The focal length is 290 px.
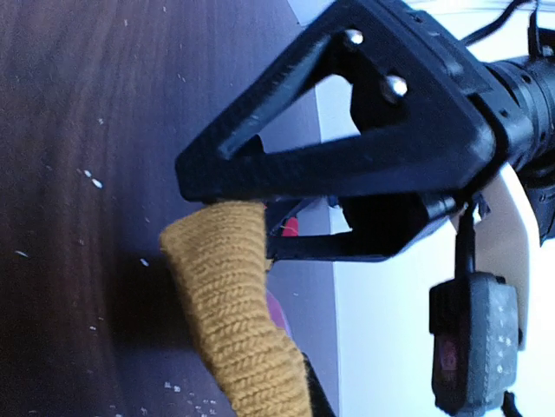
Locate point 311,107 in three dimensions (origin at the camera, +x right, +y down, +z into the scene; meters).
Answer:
(0.065, -0.217, 0.618)

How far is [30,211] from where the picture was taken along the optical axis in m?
0.088

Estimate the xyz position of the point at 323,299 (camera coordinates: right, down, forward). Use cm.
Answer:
(7.7, 17.3, 53.0)

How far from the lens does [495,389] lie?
62mm

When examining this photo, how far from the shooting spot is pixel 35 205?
9.0 centimetres

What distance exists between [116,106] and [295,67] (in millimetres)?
110

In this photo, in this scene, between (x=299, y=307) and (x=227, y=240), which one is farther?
(x=299, y=307)

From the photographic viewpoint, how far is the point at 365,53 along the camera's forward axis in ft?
0.232

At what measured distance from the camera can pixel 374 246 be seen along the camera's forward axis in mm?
141

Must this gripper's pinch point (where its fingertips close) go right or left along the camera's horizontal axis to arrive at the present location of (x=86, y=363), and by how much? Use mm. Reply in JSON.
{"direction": "left", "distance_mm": 90}

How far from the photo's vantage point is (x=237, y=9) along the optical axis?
0.292 meters

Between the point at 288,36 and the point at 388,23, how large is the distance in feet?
1.701

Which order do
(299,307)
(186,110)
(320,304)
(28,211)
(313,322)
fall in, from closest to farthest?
(28,211), (186,110), (299,307), (313,322), (320,304)

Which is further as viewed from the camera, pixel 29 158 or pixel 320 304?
pixel 320 304

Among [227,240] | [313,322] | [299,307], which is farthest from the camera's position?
[313,322]

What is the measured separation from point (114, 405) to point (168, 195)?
125 millimetres

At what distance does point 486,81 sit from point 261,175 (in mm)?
72

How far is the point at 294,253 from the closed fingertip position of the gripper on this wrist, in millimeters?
63

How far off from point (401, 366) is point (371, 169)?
0.720 metres

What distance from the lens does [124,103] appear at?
0.462 feet

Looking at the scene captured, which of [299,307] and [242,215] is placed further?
[299,307]

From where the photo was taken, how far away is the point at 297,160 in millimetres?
71

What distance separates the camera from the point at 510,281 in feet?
0.256

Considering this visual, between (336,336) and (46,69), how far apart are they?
0.684m

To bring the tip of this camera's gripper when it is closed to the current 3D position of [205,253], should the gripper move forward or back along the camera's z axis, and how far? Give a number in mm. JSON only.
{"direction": "back", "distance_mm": 30}

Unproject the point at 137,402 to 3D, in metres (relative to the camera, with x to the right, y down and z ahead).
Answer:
(-0.077, 0.104, 0.120)

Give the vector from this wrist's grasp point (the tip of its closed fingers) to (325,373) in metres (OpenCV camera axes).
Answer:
(0.083, 0.267, 0.411)
